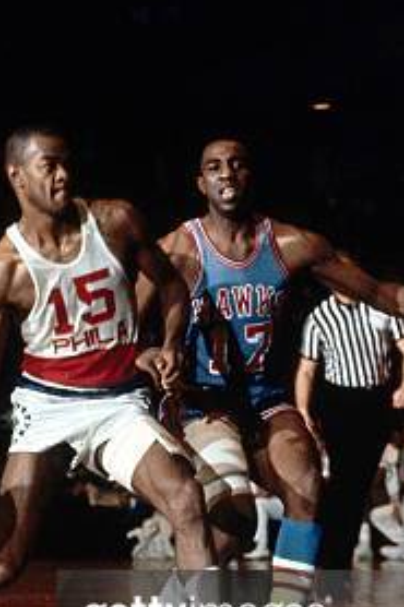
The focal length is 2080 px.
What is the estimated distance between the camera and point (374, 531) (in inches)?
798

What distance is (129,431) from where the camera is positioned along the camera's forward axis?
6.91m

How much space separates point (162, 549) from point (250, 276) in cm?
1159

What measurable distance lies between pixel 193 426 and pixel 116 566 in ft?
35.6

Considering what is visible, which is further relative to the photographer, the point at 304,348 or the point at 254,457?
the point at 304,348

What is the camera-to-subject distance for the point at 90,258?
700cm

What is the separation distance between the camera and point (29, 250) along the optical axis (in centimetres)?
697

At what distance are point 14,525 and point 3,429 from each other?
1675 cm

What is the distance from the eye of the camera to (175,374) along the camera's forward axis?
6778 millimetres

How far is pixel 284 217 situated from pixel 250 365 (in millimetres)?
19009

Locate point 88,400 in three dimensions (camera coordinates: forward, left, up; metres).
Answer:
(6.99, 0.38, -0.33)

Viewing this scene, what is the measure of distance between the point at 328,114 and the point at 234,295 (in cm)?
2070

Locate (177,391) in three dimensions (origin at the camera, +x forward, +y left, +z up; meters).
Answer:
(6.88, 0.08, -0.29)

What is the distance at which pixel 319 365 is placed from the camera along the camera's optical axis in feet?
35.1

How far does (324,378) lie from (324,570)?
45.7 inches

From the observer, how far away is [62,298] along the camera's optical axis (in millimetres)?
6963

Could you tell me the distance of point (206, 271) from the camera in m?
7.68

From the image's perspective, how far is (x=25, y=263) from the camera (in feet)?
22.8

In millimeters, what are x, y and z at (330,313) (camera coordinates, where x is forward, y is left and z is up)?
(10418, -645, -50)
